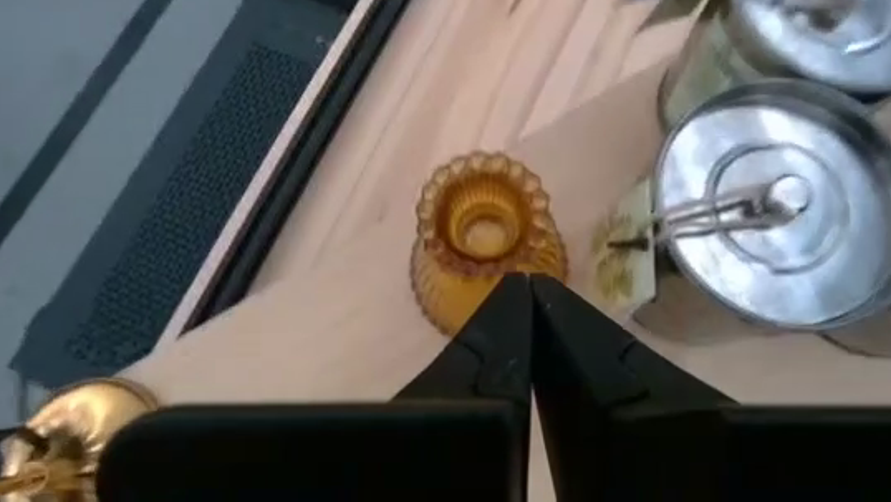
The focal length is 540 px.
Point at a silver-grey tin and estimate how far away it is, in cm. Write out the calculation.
Pixel: (805, 275)
Edge pixels: (694, 110), (887, 304)
Span in pixels = sqrt((887 - 694)^2 + (304 - 110)^2) = 274 px
Actual span ≈ 7.5 cm
Distance = focal length * actual span / span in pixels = 540 * 7.5 / 274 = 14.8 cm
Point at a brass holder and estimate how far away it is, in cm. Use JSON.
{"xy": [70, 429], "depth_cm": 20.9}
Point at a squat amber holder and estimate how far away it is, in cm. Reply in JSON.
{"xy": [489, 236], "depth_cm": 16.2}
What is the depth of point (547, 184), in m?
0.248
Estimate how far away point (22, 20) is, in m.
1.435
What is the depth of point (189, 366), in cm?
23.0
